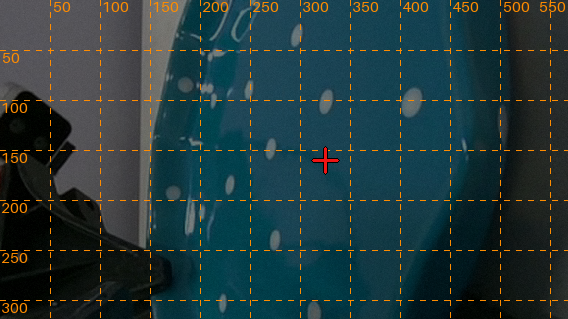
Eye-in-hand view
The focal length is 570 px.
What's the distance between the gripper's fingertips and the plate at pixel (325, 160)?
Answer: Approximately 48 mm
